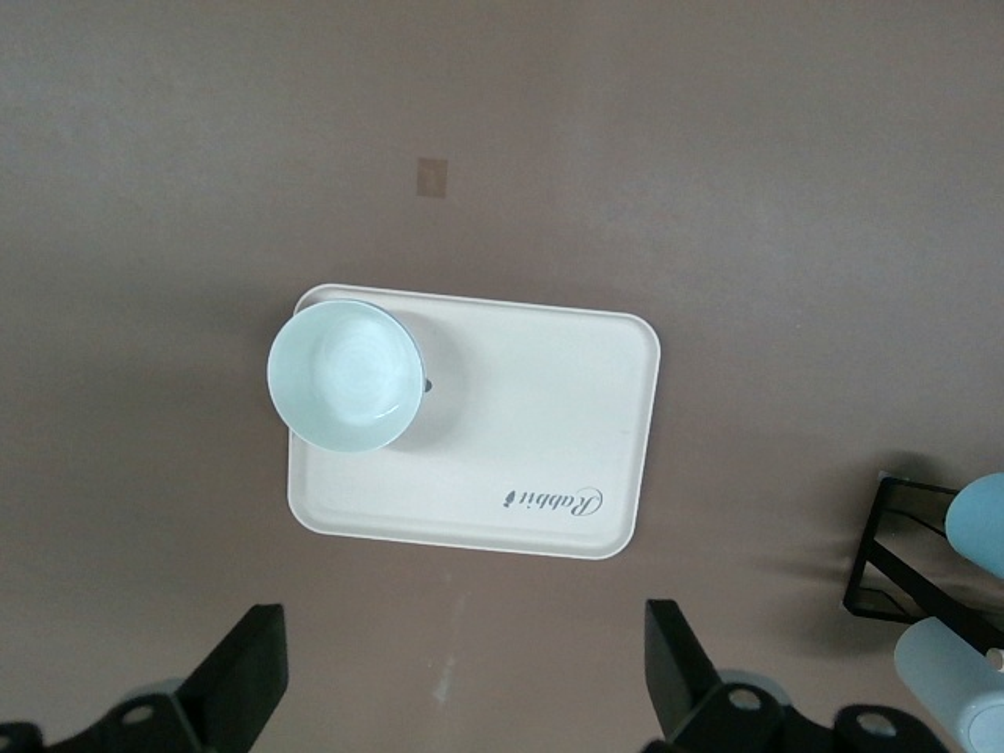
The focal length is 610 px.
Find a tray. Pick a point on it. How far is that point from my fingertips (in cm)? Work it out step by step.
Where the fingertips would meet: pixel (468, 613), depth: about 16.4 cm
Tray: pixel (521, 454), depth: about 53.2 cm
Forward = object depth - fingertip depth = 53.2 - 16.4 = 36.8 cm
Right of the fingertips: about 2.3 cm
Down from the fingertips: about 0.0 cm
Total distance = sqrt(forward^2 + right^2 + down^2) = sqrt(36.8^2 + 2.3^2 + 0.0^2) = 36.9 cm
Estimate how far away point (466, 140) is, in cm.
48.1
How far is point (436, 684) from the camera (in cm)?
58.0
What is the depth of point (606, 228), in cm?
49.4
